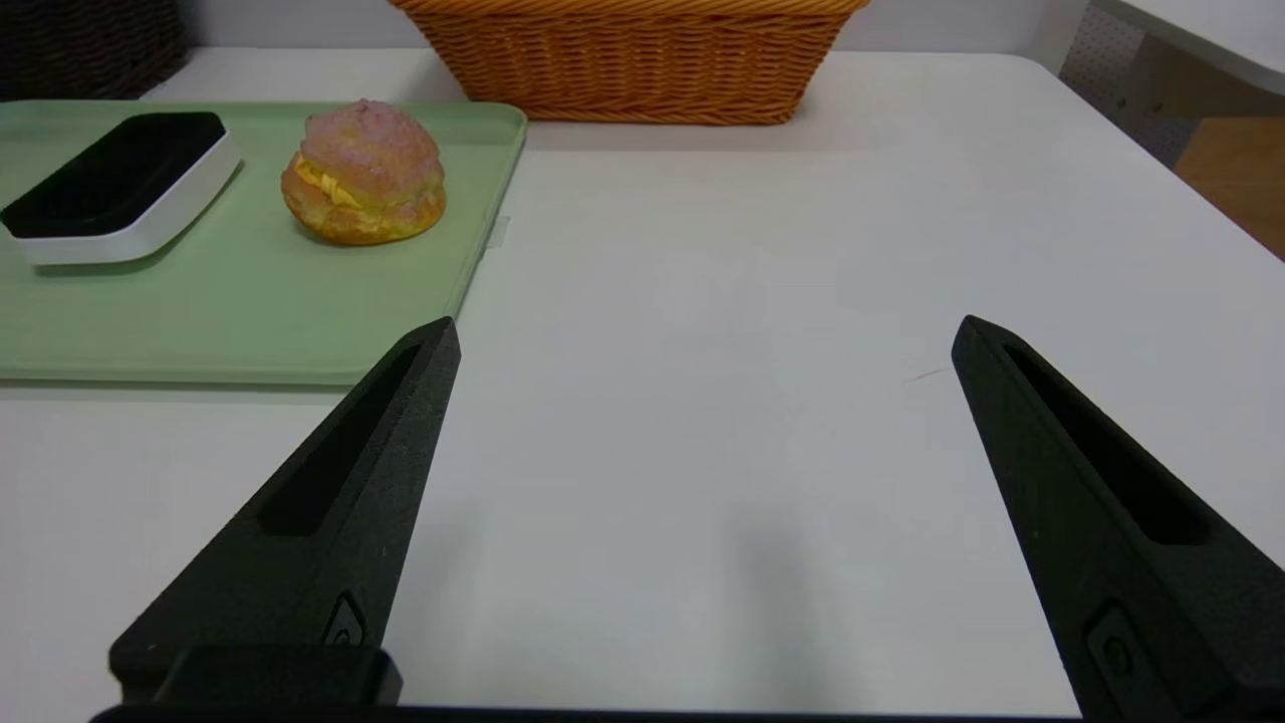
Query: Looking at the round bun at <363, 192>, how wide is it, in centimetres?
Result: approximately 7.9 centimetres
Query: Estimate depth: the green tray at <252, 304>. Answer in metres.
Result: approximately 0.300 metres
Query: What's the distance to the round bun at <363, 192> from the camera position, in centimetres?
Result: approximately 31.6 centimetres
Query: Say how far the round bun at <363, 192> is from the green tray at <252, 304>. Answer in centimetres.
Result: approximately 7.4 centimetres
